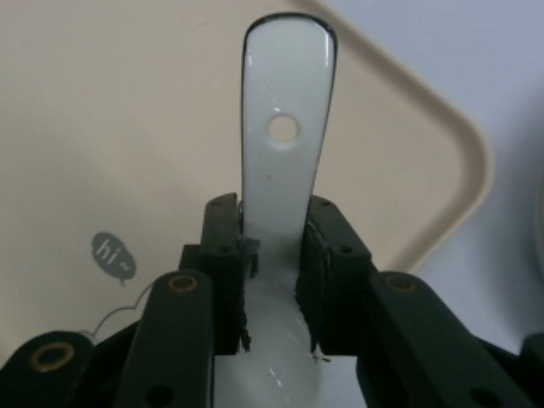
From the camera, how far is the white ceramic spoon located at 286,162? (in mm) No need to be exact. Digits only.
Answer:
88
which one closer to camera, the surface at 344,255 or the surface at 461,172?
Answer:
surface at 344,255
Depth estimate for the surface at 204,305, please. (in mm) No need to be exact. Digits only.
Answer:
64
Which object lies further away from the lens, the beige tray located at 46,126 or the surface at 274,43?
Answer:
beige tray located at 46,126
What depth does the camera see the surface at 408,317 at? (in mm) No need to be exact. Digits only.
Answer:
64
